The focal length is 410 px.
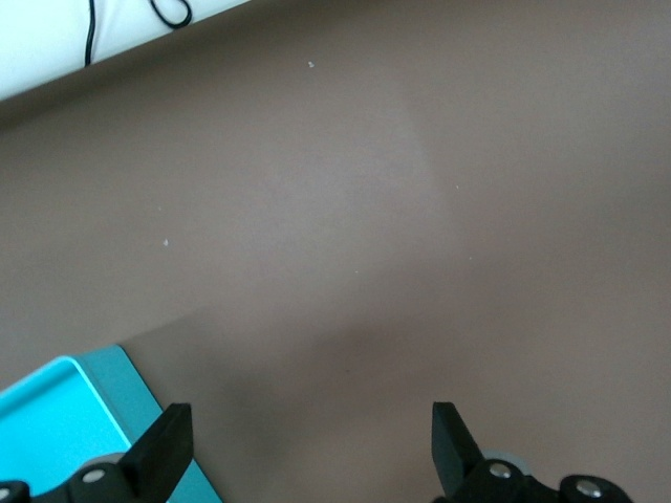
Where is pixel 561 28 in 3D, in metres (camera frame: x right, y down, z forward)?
(0.267, -0.273, 0.483)

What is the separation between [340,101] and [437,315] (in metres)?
0.284

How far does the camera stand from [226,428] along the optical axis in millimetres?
496

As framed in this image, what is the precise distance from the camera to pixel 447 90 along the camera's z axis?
1.585 ft

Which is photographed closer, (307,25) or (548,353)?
(307,25)

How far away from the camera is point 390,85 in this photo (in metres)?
0.481

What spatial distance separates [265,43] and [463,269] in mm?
358

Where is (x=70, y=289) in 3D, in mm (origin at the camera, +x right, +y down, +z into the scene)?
(-318, 40, 478)

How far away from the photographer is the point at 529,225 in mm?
495

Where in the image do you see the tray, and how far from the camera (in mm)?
(52, 420), 484 mm

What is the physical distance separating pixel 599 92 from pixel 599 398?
0.379 metres

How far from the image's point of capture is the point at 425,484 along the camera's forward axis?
0.508 m

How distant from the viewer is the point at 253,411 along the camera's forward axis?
1.630 feet

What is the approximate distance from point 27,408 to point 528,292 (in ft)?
2.037

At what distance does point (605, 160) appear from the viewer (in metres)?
0.493

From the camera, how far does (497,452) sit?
1.677 feet
